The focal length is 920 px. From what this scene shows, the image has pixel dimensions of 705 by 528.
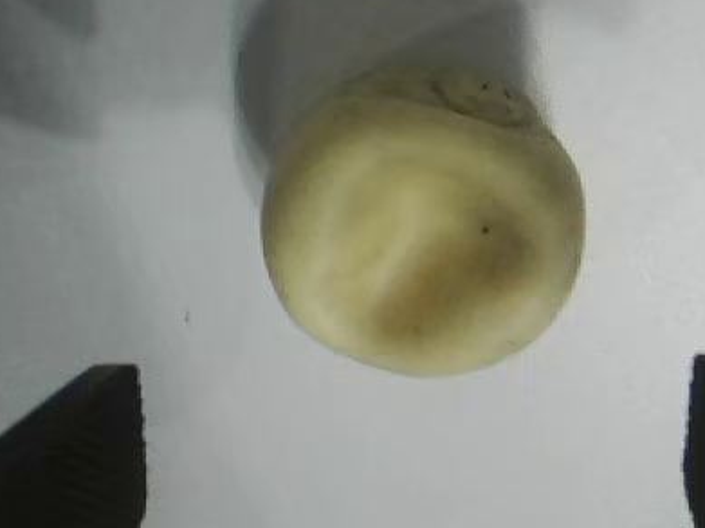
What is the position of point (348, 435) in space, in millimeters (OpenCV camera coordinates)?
(-1, 41, 228)

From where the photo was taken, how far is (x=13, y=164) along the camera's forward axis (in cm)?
20.1

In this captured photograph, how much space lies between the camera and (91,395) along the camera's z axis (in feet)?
0.360

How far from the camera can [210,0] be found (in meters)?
0.176

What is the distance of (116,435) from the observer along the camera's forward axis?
114mm

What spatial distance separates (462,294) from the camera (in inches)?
6.40

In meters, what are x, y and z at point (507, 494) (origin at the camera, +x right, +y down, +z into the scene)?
(0.038, 0.056, 0.231)

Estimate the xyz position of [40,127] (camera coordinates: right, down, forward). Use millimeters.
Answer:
(-64, -28, 195)

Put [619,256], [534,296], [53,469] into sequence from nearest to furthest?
[53,469]
[534,296]
[619,256]

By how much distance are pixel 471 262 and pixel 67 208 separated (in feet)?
0.307

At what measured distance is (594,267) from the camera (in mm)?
195

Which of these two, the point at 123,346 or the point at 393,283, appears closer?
the point at 393,283

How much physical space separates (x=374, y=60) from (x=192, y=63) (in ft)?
0.119

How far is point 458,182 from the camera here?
0.501 ft

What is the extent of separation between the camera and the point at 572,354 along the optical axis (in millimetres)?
207

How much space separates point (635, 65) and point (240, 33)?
2.98 inches

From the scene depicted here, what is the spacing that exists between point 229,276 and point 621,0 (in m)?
0.101

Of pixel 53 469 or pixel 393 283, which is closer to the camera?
pixel 53 469

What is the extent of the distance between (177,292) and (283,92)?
56mm

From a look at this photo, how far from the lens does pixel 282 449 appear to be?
233 millimetres

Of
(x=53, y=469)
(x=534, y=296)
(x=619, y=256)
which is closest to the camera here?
(x=53, y=469)
